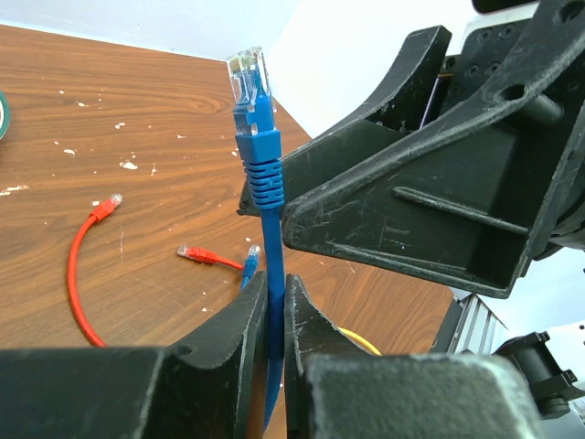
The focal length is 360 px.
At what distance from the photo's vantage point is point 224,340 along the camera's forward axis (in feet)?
0.262

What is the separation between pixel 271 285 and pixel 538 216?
92mm

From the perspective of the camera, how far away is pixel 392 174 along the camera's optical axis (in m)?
0.111

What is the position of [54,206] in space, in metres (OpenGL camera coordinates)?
(-0.237, 0.016, -0.342)

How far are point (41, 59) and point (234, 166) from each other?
0.937 feet

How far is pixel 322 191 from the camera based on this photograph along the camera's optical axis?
10.8 centimetres

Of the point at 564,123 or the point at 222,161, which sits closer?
the point at 564,123

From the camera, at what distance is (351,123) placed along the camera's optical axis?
14.9 cm

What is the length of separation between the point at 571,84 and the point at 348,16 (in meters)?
0.756

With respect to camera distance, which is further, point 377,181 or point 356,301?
point 356,301

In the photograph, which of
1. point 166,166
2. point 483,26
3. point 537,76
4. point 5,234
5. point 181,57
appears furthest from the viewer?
point 181,57

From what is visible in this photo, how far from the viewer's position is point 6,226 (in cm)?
30.5

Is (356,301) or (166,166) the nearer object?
(166,166)

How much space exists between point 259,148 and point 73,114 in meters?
0.440

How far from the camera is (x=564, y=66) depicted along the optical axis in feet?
0.350

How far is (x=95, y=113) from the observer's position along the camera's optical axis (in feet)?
1.495

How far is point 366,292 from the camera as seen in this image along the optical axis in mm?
546

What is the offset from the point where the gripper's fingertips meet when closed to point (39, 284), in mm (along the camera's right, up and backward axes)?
(-205, -27, -143)

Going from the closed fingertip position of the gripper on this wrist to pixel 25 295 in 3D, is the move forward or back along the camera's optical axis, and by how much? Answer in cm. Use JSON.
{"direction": "forward", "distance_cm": 13.2}

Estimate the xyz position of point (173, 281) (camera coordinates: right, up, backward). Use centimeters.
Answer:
(-12.9, -6.0, -36.5)

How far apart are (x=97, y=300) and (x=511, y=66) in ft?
1.098

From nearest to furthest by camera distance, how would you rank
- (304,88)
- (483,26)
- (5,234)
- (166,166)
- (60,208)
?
1. (483,26)
2. (5,234)
3. (60,208)
4. (166,166)
5. (304,88)

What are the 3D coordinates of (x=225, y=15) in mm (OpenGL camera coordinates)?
(-146, 413, -704)

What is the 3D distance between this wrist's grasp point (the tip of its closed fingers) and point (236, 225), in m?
0.335

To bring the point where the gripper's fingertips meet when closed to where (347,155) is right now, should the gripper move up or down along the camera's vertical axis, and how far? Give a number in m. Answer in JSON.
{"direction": "up", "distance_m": 0.052}

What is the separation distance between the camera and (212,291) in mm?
386

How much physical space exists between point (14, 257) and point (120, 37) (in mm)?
459
